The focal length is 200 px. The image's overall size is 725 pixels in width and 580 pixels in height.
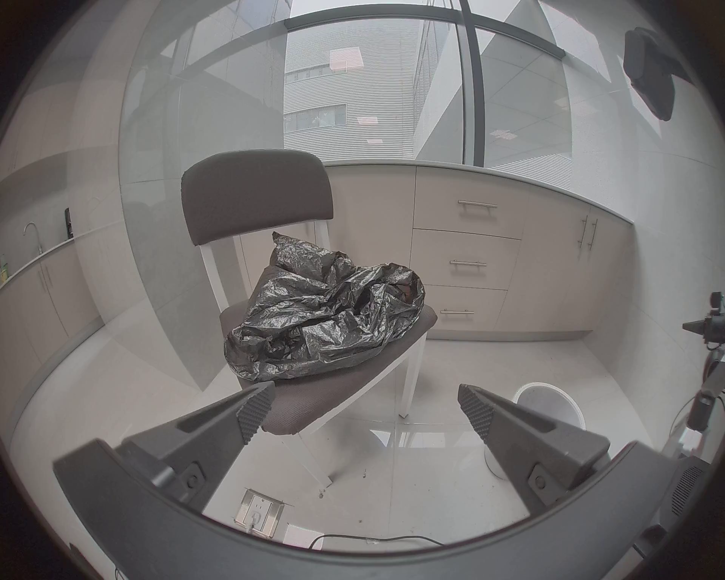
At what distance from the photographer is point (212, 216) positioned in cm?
32.0

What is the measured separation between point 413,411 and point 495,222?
75.6 cm

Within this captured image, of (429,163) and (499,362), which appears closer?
(429,163)

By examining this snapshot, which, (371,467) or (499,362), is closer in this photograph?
(371,467)

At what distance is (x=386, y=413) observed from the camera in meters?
0.618

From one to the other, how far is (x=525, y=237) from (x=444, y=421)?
76.4 centimetres

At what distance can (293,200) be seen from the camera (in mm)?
457

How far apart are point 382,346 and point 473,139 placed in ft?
3.891

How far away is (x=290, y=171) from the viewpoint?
423mm

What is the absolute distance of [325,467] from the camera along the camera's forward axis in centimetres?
44.8

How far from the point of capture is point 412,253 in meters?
0.724

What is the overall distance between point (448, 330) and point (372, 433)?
23.96 inches

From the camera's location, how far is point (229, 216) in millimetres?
348

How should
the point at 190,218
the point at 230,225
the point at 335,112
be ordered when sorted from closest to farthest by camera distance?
the point at 190,218 < the point at 230,225 < the point at 335,112

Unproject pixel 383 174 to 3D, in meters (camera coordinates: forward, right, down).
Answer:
(0.603, 0.070, -0.397)

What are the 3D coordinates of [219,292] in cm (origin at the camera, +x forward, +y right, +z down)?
(40.1, -34.3, 0.5)

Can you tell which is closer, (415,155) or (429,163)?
(429,163)

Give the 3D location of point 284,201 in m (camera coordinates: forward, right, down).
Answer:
(0.436, -0.194, -0.222)

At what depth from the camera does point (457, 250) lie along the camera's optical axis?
27.17 inches

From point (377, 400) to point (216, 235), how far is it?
0.721 meters

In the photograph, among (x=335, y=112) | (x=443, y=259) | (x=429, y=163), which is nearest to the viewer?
(x=429, y=163)

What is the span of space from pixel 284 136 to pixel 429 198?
40.46 inches

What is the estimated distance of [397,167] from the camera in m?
0.584
